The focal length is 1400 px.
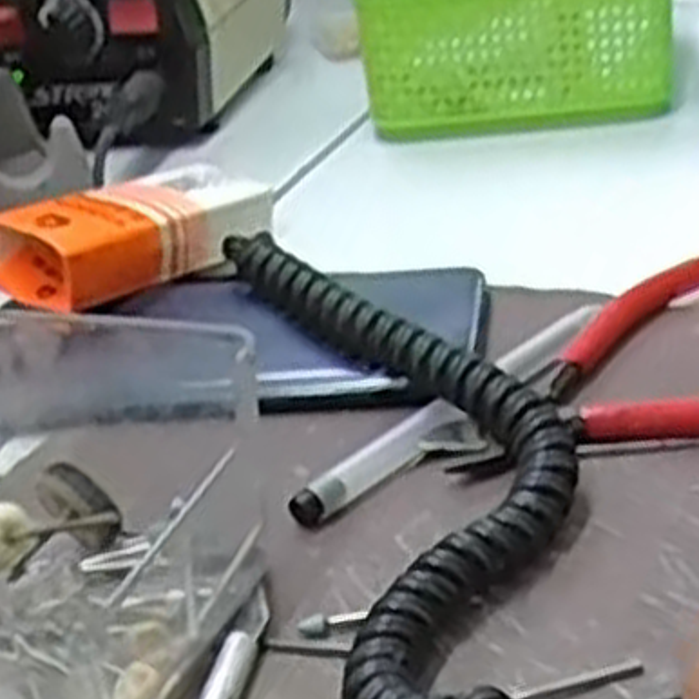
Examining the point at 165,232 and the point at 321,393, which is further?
the point at 165,232

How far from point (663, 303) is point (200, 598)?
183mm

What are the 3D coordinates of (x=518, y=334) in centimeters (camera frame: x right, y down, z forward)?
(5.3, -0.5, 43.9)

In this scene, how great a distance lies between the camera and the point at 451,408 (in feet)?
1.244

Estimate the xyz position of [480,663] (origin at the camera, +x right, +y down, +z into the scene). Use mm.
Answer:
(29, 69, 303)

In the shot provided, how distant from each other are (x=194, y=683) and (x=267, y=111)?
17.81 inches

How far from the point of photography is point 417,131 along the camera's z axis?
0.585 metres

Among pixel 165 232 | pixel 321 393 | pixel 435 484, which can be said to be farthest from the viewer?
pixel 165 232

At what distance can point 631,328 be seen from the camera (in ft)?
1.379

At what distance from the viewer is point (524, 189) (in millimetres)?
595

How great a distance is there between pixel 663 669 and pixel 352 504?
100 mm

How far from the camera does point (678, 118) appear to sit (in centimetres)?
57.6

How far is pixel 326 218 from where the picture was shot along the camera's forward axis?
618mm

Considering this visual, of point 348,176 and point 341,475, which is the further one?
point 348,176

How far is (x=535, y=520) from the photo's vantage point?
1.068ft

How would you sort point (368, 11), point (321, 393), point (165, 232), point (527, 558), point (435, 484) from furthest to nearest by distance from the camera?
point (368, 11) > point (165, 232) > point (321, 393) > point (435, 484) > point (527, 558)

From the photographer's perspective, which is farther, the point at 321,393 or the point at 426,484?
the point at 321,393

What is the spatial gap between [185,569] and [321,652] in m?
0.041

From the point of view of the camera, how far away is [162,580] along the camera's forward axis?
0.330 meters

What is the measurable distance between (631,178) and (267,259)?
0.202m

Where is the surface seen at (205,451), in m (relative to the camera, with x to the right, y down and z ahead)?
(-0.040, 0.028, 0.390)

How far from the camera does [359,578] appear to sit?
33.5 centimetres
